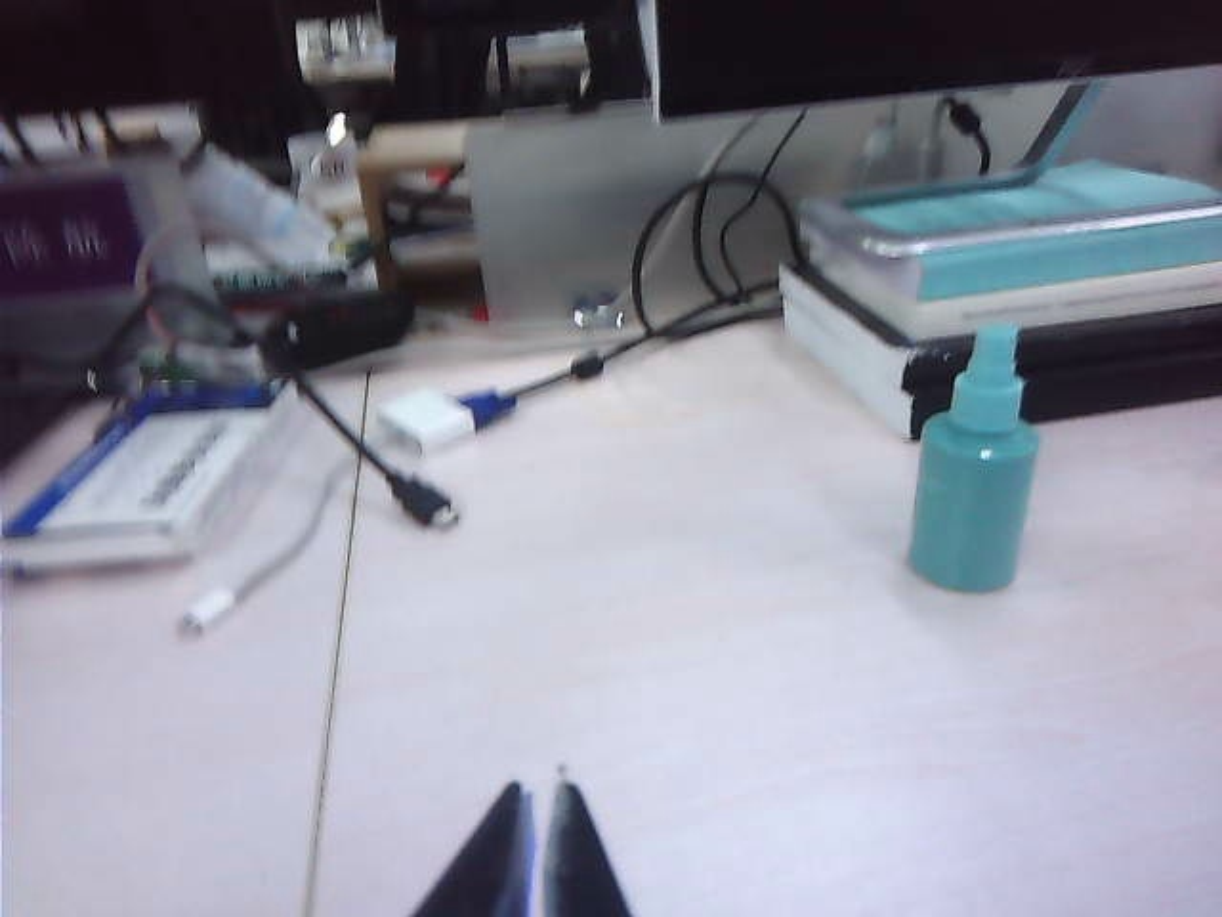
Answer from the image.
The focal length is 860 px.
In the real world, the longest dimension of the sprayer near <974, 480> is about 11.7 centimetres.
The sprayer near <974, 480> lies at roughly 36.1 centimetres from the camera.
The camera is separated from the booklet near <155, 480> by 47.3 centimetres.
